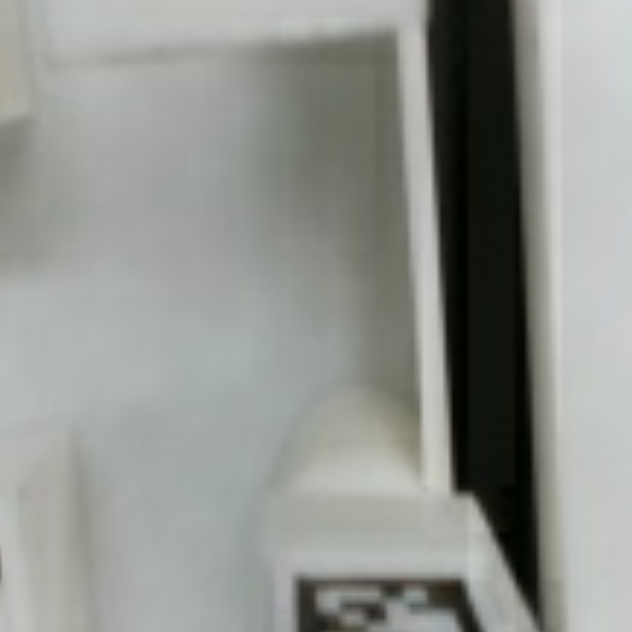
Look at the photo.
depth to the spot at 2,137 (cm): 16.5
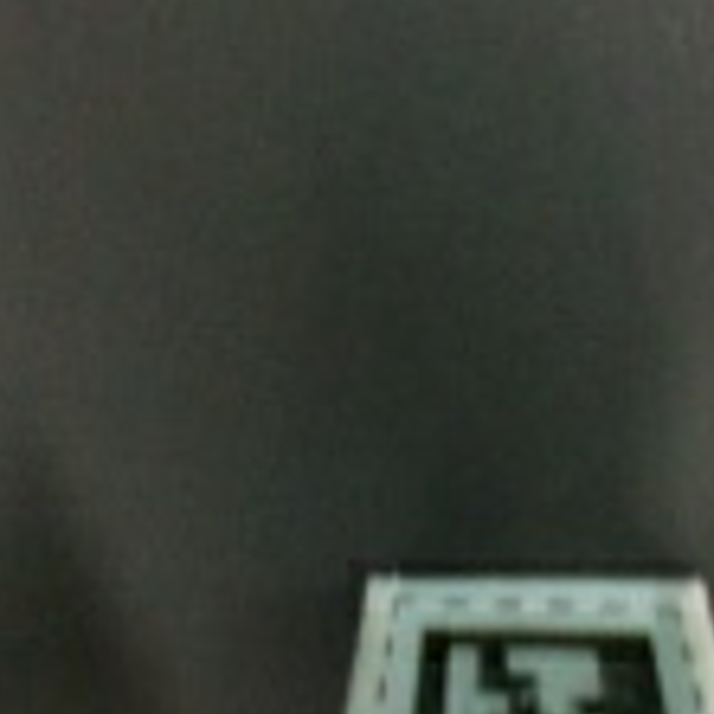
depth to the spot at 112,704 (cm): 9.9
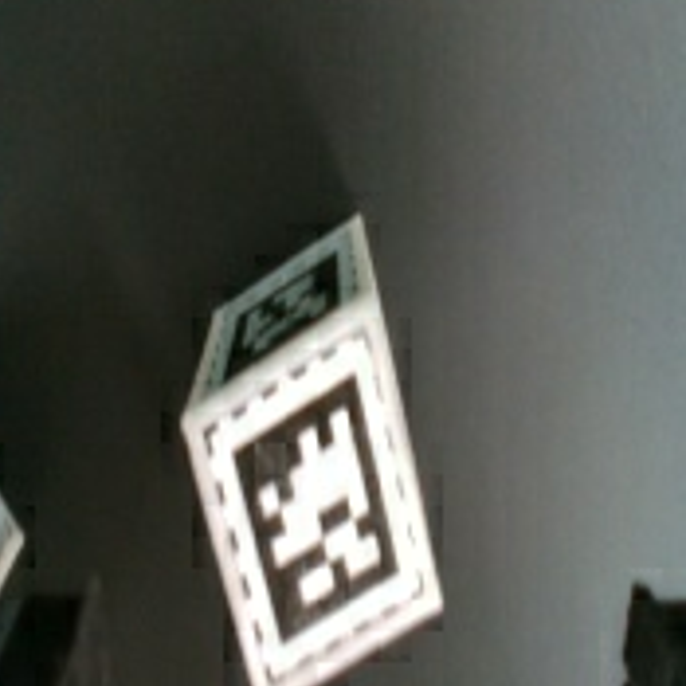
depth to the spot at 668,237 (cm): 12.0
